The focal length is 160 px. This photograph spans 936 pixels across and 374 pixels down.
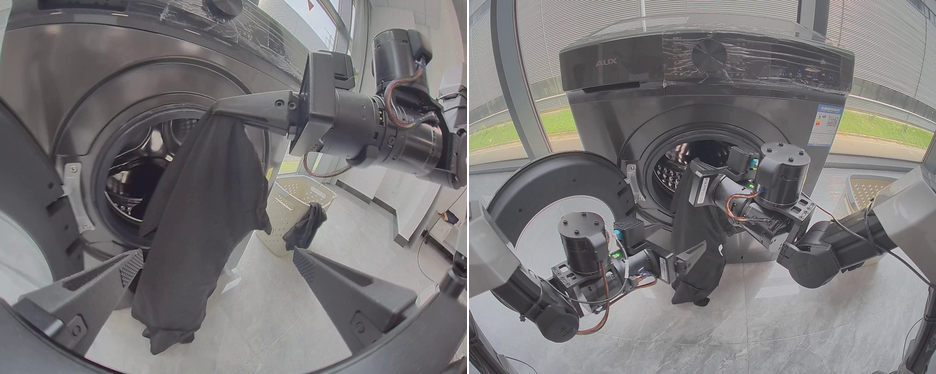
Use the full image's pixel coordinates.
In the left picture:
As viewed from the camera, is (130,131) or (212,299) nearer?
(130,131)

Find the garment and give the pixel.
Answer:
(196, 206)

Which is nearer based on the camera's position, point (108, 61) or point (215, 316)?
point (108, 61)

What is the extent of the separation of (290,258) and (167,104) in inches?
37.62

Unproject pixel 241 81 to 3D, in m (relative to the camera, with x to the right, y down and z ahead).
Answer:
(0.018, -0.185, 0.250)

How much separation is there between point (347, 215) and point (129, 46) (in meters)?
2.057

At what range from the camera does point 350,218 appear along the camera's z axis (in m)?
1.559

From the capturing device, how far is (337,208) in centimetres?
167.9

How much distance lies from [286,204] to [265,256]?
1.096 feet

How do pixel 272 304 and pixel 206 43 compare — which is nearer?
pixel 206 43

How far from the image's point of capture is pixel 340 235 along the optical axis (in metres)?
1.216

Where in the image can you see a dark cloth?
(304, 229)

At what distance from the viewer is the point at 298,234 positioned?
0.645 m

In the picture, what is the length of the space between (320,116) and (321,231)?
134.4cm

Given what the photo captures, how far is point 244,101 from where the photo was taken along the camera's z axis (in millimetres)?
129

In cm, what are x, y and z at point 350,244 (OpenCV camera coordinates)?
(93.2, 46.9, 112.4)

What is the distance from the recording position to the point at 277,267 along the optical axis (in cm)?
79.4

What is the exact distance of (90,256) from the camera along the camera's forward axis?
23.7 cm

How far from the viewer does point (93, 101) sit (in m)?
0.139
